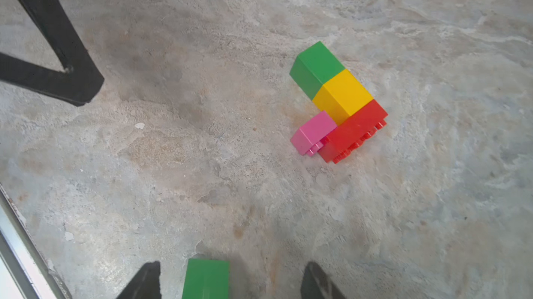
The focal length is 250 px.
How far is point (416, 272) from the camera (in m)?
0.222
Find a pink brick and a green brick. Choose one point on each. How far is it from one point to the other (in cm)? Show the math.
Pink brick: pixel (318, 127), depth ≈ 23.3 cm
Green brick: pixel (315, 66), depth ≈ 25.6 cm
Offset in the image plane ≈ 5.8 cm
Depth offset = 25.6 − 23.3 = 2.3 cm
Distance = √(offset in the image plane² + depth offset²) = √(5.8² + 2.3²) = 6.2 cm
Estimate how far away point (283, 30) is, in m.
0.312
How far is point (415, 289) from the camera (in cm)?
21.7
